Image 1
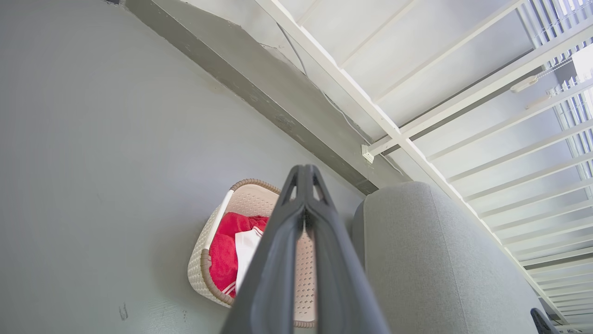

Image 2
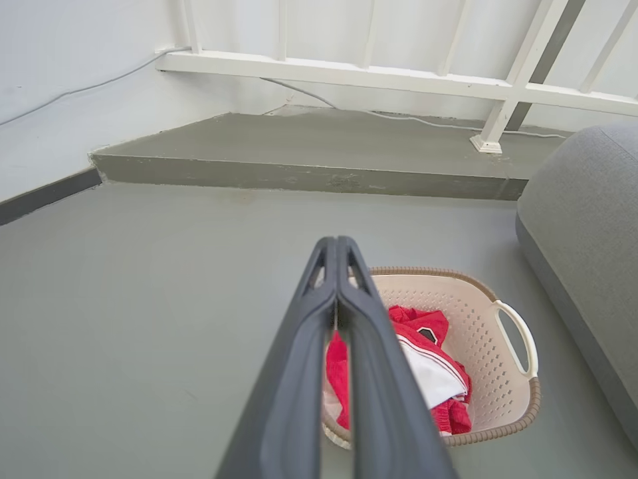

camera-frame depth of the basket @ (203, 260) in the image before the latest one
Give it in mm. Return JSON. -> {"estimate_mm": 335}
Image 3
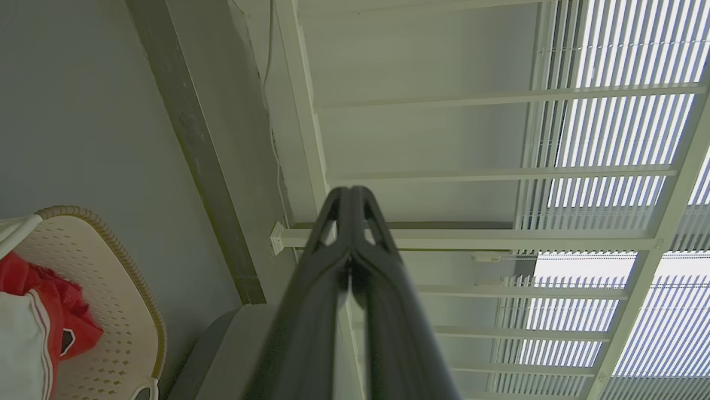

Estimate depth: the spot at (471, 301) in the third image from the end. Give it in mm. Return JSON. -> {"estimate_mm": 445}
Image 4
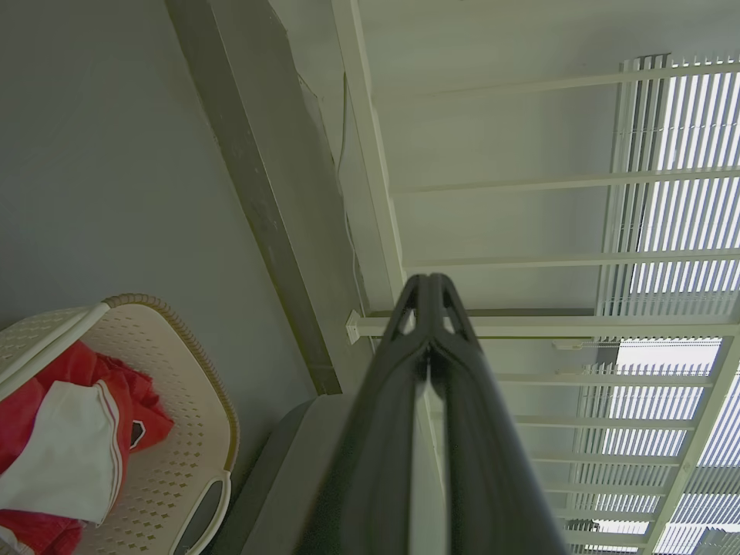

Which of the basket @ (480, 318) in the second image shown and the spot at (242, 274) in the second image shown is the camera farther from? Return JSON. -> {"estimate": "spot at (242, 274) in the second image shown"}
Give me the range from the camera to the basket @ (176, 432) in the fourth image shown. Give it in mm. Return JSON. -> {"estimate_mm": 532}
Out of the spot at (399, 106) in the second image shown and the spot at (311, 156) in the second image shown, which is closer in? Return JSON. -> {"estimate": "spot at (311, 156) in the second image shown"}
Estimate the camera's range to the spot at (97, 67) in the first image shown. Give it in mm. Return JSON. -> {"estimate_mm": 497}
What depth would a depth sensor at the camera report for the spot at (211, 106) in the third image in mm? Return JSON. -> {"estimate_mm": 736}
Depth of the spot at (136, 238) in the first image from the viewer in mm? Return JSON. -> {"estimate_mm": 406}
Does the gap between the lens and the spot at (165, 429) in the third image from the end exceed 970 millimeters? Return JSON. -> {"estimate": false}
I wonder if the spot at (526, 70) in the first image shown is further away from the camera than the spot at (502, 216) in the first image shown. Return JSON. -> {"estimate": false}
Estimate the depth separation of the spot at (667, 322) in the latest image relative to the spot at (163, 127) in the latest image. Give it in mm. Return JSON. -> {"estimate_mm": 262}
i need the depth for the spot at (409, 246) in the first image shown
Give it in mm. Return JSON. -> {"estimate_mm": 560}
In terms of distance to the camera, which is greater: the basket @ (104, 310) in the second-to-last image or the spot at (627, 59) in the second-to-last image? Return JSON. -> {"estimate": "spot at (627, 59) in the second-to-last image"}
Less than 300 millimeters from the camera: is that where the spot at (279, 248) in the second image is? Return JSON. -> {"estimate": false}
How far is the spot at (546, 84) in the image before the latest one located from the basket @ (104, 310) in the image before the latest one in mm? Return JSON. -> {"estimate_mm": 980}
